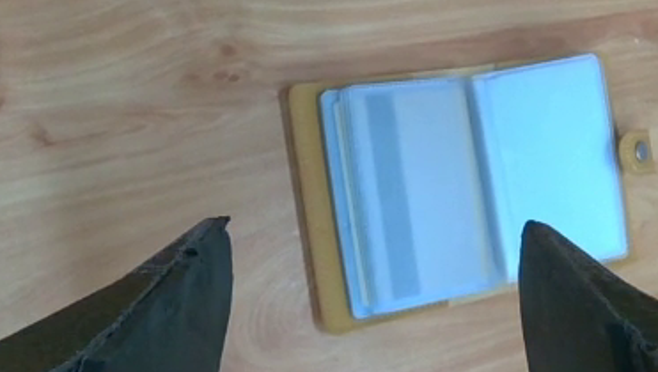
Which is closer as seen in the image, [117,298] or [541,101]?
[117,298]

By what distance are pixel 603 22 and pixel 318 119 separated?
16.3cm

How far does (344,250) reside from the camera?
1.033ft

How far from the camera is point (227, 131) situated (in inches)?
12.21

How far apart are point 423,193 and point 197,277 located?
214 mm

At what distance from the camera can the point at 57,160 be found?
28.9 centimetres

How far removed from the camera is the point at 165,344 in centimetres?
10.3

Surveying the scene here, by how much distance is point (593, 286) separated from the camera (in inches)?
4.15

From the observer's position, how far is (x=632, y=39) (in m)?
0.381

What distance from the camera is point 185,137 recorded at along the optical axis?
1.000ft

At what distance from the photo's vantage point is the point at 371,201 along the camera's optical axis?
31.6 centimetres

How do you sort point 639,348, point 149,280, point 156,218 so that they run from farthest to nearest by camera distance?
point 156,218
point 149,280
point 639,348

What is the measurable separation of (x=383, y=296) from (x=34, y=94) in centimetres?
15.5

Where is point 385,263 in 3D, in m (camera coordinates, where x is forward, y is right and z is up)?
(0.317, 0.024, -0.031)

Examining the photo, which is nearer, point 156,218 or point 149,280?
point 149,280

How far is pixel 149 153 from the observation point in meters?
0.300

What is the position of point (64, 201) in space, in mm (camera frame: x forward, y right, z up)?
(289, -97, -5)

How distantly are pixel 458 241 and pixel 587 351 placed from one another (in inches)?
9.06

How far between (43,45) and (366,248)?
5.76 inches

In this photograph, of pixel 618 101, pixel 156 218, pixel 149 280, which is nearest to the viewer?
pixel 149 280

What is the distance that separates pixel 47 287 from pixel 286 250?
0.090 meters

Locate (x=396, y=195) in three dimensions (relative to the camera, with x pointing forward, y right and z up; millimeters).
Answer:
(320, 29, -4)

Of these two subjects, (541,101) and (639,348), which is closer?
(639,348)
